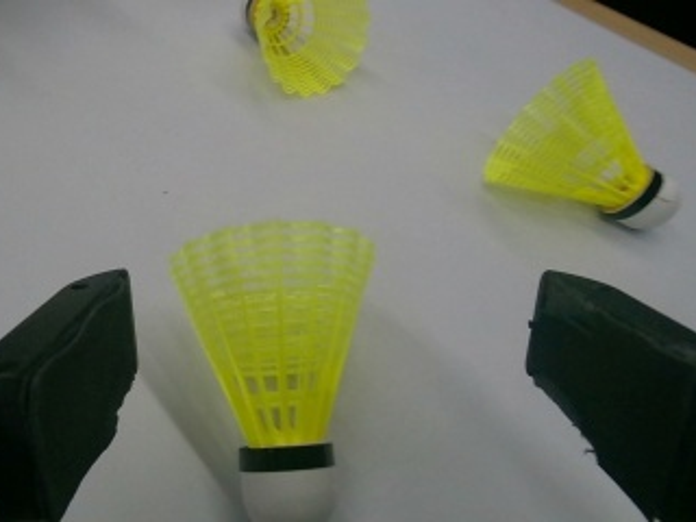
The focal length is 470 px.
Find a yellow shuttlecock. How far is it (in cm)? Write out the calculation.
Pixel: (312, 31)
Opposite edges: (262, 47), (362, 47)
Size in pixels = 362 - 262 = 100 px
Physical size: about 5.6 cm
Distance = focal length * physical size / size in pixels = 470 * 5.6 / 100 = 26.3 cm
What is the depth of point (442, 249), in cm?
20.7
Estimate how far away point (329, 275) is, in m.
0.13
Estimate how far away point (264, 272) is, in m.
0.13
